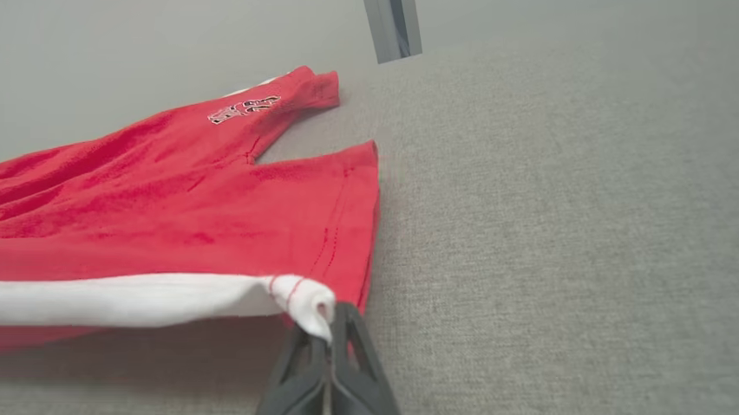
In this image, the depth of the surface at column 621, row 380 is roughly 12.8 cm.
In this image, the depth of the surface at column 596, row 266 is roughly 16.3 cm.
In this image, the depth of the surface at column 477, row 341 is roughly 14.8 cm.
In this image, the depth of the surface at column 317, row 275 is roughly 16.1 cm.
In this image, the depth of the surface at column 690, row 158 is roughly 19.9 cm.
